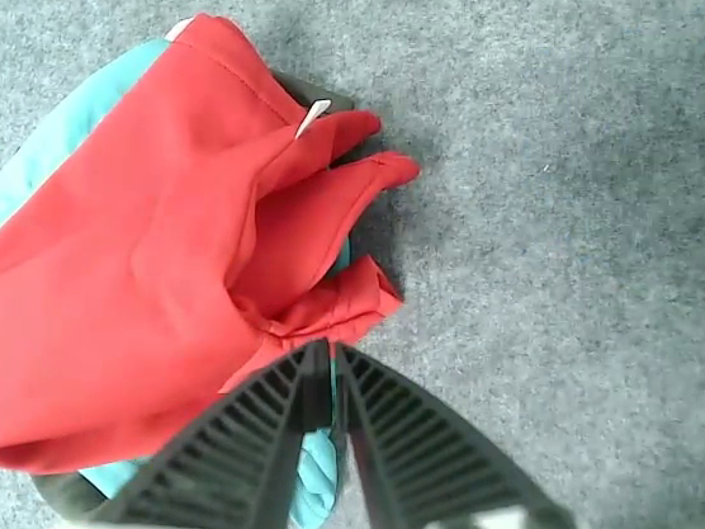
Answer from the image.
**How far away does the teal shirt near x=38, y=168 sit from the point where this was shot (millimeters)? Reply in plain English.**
Looking through the camera, the teal shirt near x=38, y=168 is about 280 millimetres away.

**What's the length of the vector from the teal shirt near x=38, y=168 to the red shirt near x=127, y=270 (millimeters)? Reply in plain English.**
Measured in 3D, the distance from the teal shirt near x=38, y=168 to the red shirt near x=127, y=270 is 142 millimetres.

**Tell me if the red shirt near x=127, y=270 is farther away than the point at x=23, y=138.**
nope

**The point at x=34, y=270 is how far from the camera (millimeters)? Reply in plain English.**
By my estimate, the point at x=34, y=270 is 189 millimetres from the camera.

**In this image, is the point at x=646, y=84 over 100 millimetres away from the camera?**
yep

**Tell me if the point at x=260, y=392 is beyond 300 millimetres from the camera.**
nope

